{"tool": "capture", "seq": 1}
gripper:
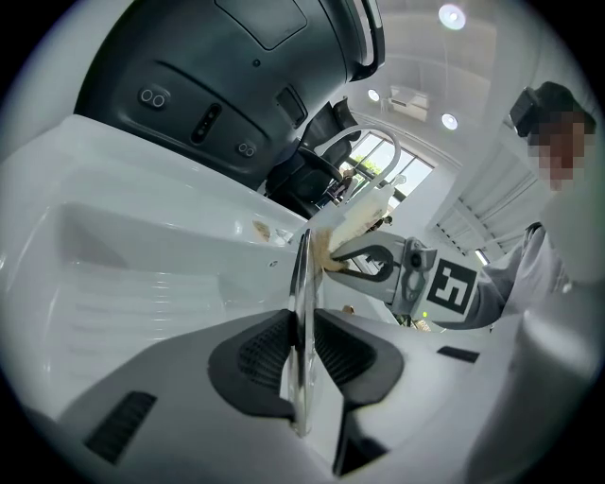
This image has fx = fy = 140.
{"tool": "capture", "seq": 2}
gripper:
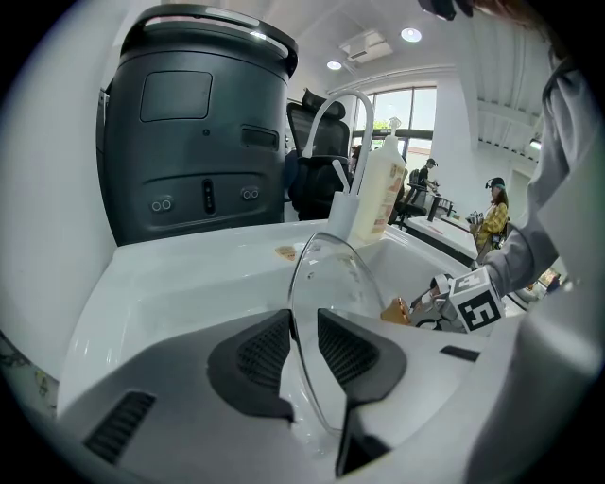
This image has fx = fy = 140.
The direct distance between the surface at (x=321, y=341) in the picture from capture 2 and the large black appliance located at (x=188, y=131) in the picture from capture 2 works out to 43 cm.
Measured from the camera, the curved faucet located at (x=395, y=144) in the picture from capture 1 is 26 cm away.
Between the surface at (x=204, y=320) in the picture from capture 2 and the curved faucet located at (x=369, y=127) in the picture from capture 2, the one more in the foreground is the surface at (x=204, y=320) in the picture from capture 2.
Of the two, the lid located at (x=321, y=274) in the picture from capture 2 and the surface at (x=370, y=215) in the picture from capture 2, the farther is the surface at (x=370, y=215) in the picture from capture 2.
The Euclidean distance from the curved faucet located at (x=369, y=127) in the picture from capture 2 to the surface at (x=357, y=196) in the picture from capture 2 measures 14 cm.
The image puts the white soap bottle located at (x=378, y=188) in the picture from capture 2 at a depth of 30 cm.
